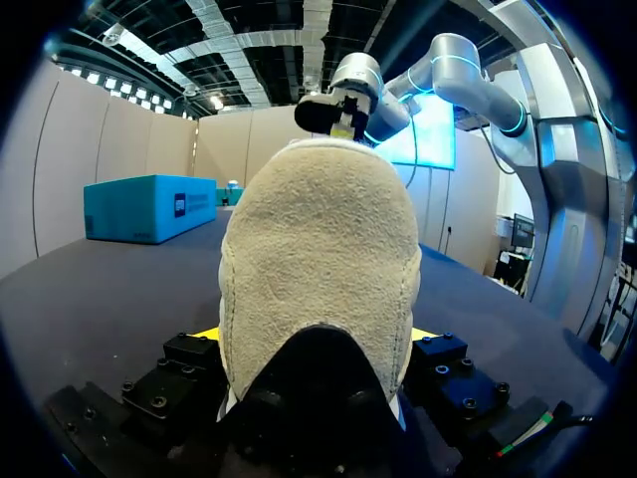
### How far is pixel 156,177 from me, looking through this camera?
1: 1.82 meters
2: 1.00 meters
3: 0.55 meters
4: 0.31 meters
4

### For pixel 150,145 and pixel 463,167, whose distance to the camera is larger?
1: pixel 150,145
2: pixel 463,167
2

### please estimate depth for pixel 257,170
1: 1.06 meters
2: 2.26 meters
2

### Calculate the distance from pixel 150,145 to pixel 190,192.
1: 2.21 meters
2: 1.57 meters
1

### Depth order question: does pixel 473,255 come after pixel 190,192 going away from the camera?
1: No
2: Yes
2

### Where along the depth axis is pixel 208,159, counting from the camera?
1: 1.33 meters
2: 2.29 meters
3: 0.78 meters
4: 3.94 meters
2

